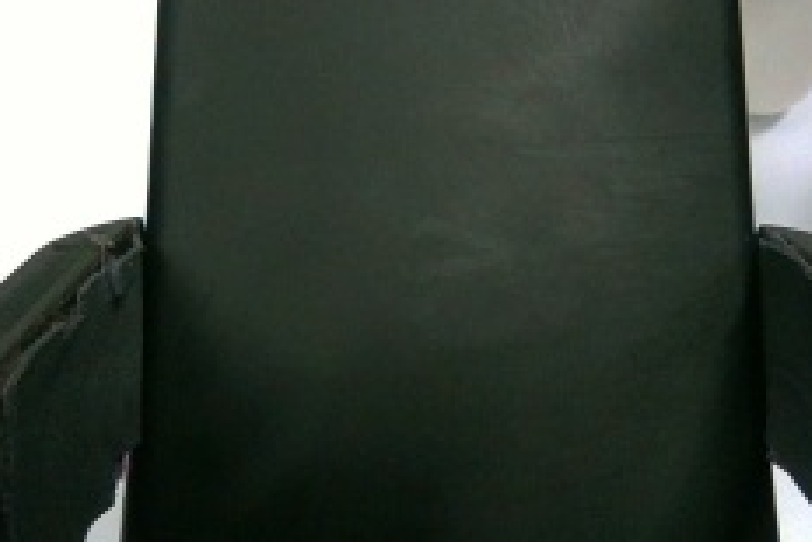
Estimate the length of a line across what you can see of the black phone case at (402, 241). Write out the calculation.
Physical size ≈ 7.4 cm
Edge pixels: (152, 241), (750, 241)
Apparent size = 750 - 152 = 598 px
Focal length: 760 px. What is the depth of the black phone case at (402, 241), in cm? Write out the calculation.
Distance = focal length * physical size / apparent size = 760 * 7.4 / 598 = 9.4 cm
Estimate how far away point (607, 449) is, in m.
0.09
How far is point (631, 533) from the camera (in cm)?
8.6
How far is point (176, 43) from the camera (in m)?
0.10
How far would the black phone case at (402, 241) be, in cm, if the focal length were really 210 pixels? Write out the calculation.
Distance = focal length * physical size / apparent size = 210 * 7.4 / 598 = 2.6 cm
